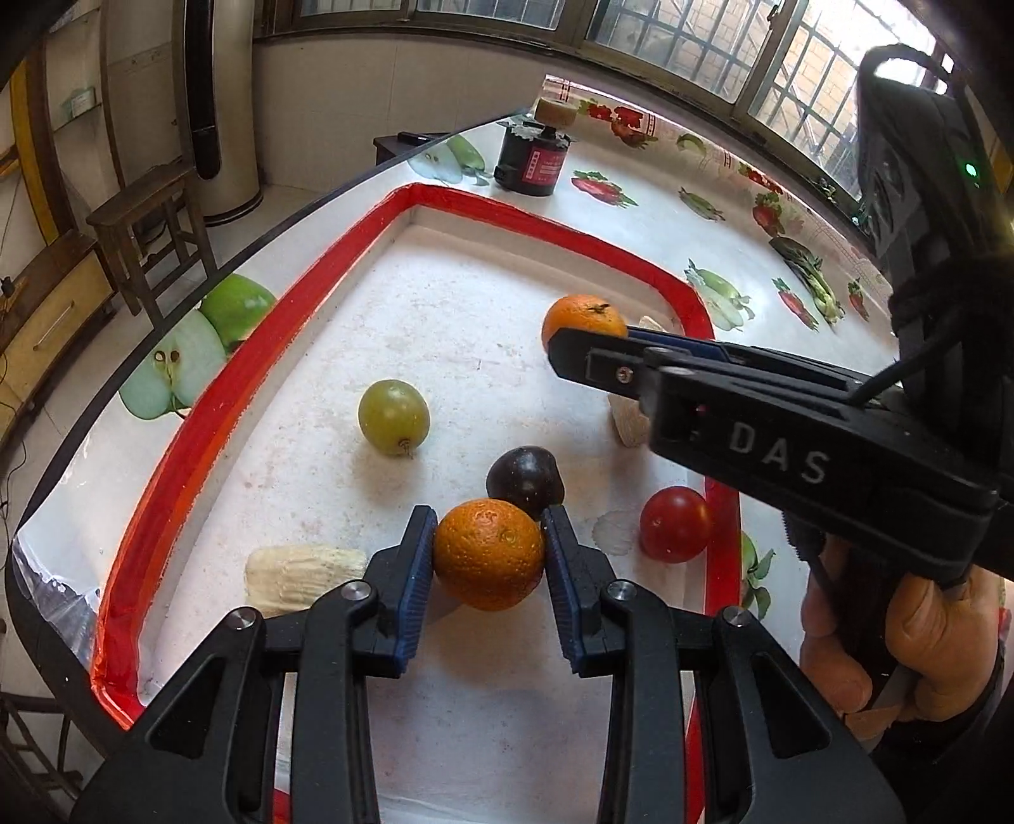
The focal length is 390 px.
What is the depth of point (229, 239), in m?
1.300
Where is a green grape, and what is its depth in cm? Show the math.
Pixel: (393, 417)
Edges: (365, 391), (422, 443)
Size in the image = √((422 − 365)² + (443 − 391)²) = 77 px
True size ≈ 2.7 cm
Depth = focal length × true size / size in the image = 390 × 2.7 / 77 = 13.7 cm
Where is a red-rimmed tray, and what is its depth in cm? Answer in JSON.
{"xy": [404, 204], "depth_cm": 21.6}
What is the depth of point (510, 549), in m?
0.103
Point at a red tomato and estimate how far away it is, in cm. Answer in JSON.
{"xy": [675, 523], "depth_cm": 13.1}
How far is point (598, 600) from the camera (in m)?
0.075
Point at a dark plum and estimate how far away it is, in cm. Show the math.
Pixel: (526, 479)
Edges: (495, 461), (564, 497)
Size in the image = √((564 − 495)² + (497 − 461)²) = 78 px
True size ≈ 2.8 cm
Depth = focal length × true size / size in the image = 390 × 2.8 / 78 = 14.0 cm
